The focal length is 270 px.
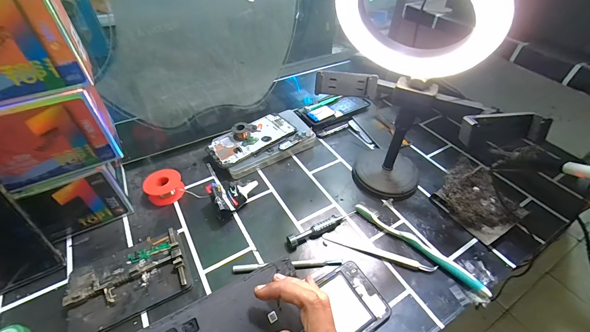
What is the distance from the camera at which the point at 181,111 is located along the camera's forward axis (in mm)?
454

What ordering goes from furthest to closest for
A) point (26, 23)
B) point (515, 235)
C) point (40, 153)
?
1. point (515, 235)
2. point (40, 153)
3. point (26, 23)

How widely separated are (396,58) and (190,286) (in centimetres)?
36.4

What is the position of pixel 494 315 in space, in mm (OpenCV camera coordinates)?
(759, 569, 1031)

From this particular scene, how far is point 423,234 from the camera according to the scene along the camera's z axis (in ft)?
1.267

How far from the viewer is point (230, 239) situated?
378 mm

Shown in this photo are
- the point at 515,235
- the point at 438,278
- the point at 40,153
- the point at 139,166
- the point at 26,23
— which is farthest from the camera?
the point at 139,166

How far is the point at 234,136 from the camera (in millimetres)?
489

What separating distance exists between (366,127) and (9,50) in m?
0.501

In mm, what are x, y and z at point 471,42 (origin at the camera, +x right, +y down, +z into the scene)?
(161, -113, 247)

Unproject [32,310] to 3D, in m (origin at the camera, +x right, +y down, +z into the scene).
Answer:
(-0.295, 0.162, 0.305)

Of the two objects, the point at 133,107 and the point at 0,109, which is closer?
the point at 0,109

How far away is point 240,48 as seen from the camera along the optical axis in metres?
0.442

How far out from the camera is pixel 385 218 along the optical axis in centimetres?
40.1

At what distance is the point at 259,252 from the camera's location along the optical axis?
363 millimetres

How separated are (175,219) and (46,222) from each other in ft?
0.529

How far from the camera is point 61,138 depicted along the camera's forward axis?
30.0 centimetres

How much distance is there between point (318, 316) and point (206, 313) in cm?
9.4

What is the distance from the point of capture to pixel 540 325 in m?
1.024

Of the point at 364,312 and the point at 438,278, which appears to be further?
the point at 438,278

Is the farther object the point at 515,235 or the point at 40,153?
the point at 515,235

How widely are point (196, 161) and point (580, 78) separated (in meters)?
0.546

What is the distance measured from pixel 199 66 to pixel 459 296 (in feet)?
1.583
